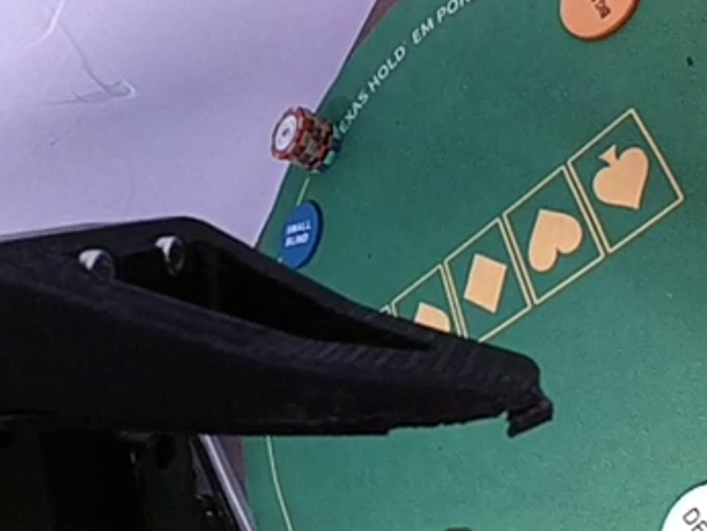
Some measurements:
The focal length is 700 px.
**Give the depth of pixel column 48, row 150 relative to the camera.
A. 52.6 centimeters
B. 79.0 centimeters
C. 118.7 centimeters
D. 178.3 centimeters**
A

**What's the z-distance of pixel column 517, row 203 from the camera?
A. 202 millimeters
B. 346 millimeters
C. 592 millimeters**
B

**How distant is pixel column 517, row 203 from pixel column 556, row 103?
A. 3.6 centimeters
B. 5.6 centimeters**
B

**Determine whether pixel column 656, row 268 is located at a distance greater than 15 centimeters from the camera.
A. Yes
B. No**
A

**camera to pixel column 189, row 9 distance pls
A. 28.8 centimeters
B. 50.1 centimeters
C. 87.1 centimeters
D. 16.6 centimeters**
B

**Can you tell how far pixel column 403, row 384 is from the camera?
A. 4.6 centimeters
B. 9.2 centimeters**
B

